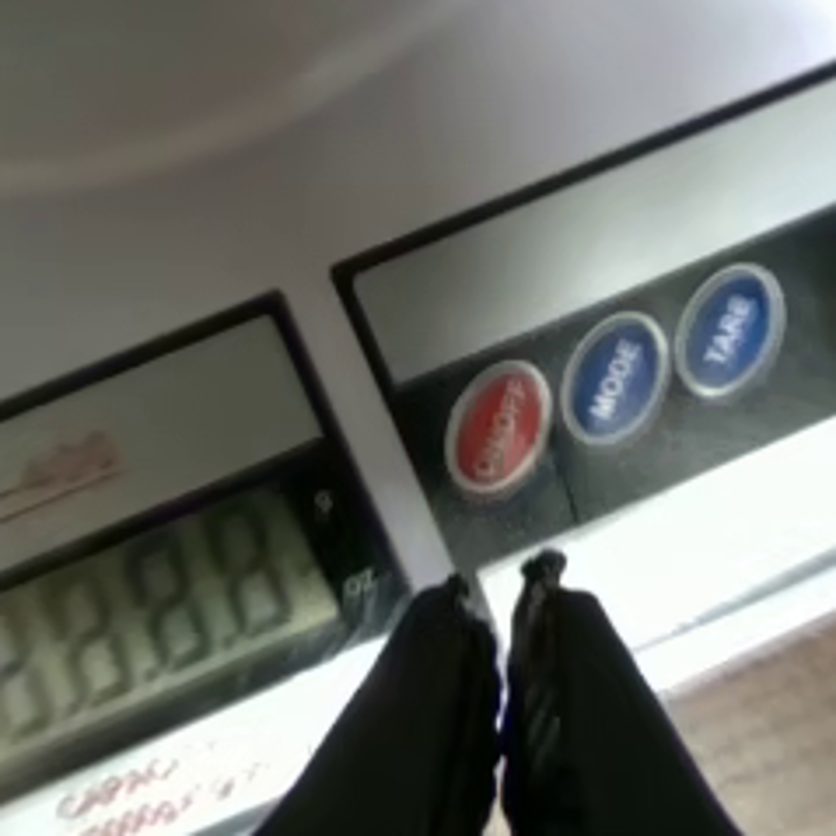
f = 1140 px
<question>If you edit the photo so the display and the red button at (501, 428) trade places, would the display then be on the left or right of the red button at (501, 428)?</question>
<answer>right</answer>
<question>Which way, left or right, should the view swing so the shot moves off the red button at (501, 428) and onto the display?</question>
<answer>left</answer>
